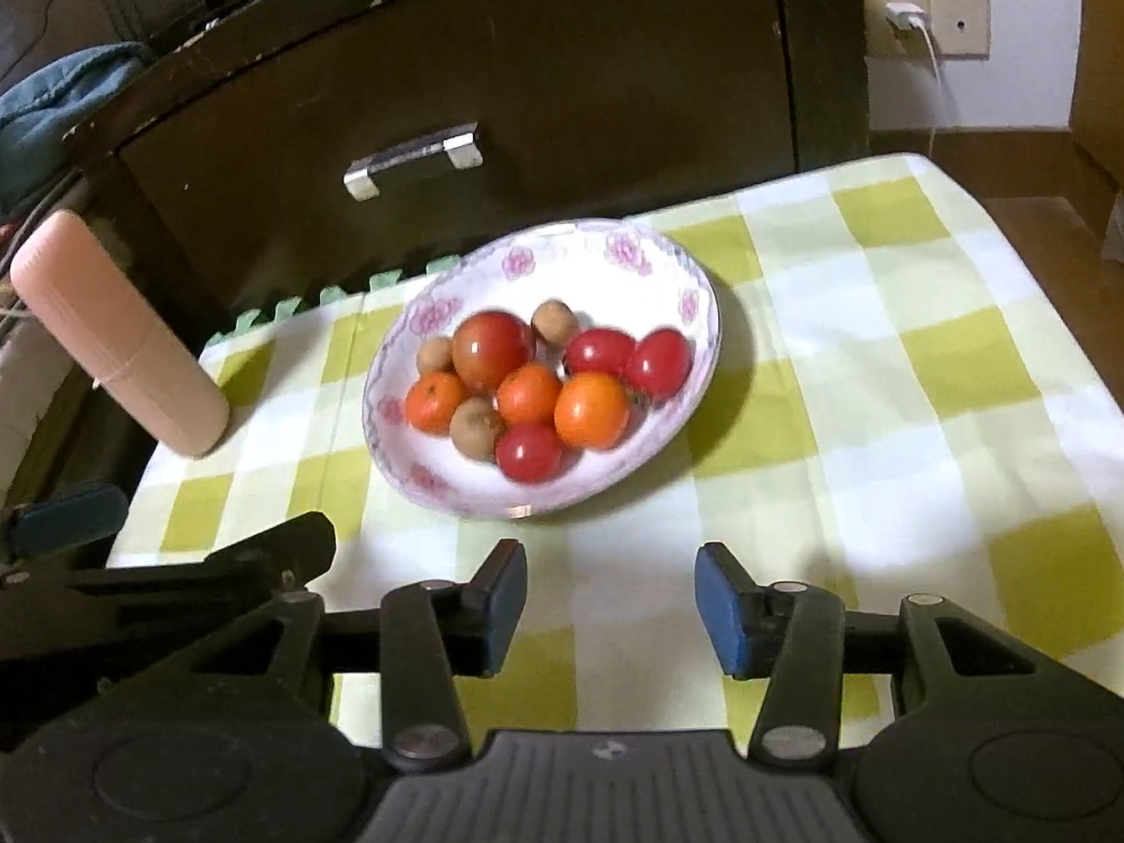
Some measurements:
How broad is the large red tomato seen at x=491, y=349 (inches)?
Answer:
1.6in
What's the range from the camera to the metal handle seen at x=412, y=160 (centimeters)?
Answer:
33.5cm
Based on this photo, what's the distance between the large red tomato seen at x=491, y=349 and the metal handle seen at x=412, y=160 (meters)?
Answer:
0.140m
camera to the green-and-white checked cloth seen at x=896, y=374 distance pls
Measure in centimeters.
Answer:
26.7cm
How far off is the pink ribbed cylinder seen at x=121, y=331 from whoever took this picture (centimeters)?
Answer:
27.8cm
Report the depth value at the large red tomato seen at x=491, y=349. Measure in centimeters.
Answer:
29.2cm
